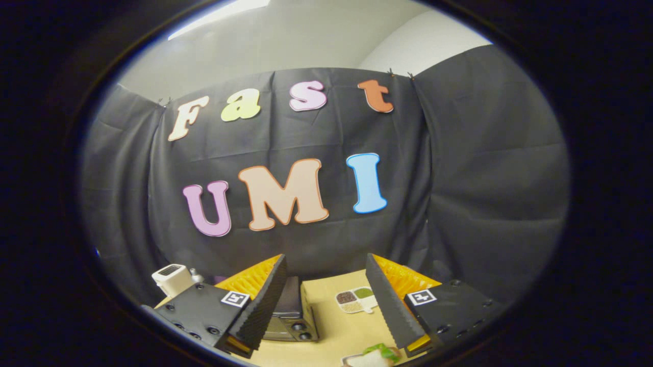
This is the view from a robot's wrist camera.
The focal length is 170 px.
The depth of pixel (x=465, y=160) is 61.2 cm.
Ranking pixel (x=256, y=186) and pixel (x=358, y=72) by depth, the farther comes out as pixel (x=358, y=72).
The range from the camera to pixel (x=420, y=233) is 86.6 cm.
From the camera's viewpoint, the closer of pixel (x=474, y=189) and pixel (x=231, y=119) is pixel (x=474, y=189).
The range from the camera to pixel (x=244, y=145) is 69.8 cm.
The distance of pixel (x=474, y=189) from pixel (x=420, y=233) is about 44.2 cm.
